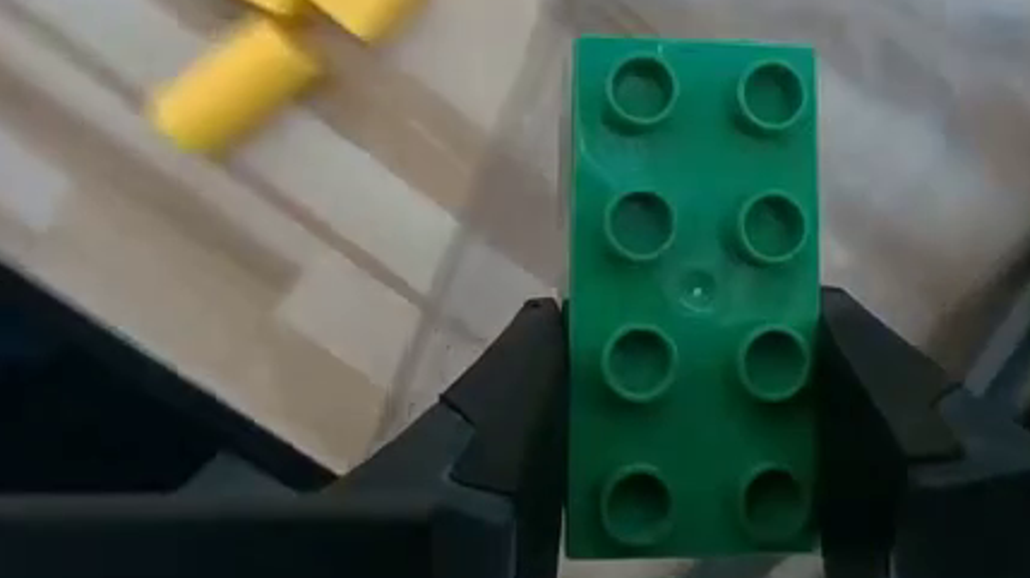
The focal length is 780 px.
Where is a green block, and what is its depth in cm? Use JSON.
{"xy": [692, 312], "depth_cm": 9.1}
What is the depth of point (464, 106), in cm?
30.7
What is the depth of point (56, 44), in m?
0.307
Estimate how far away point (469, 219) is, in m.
0.322
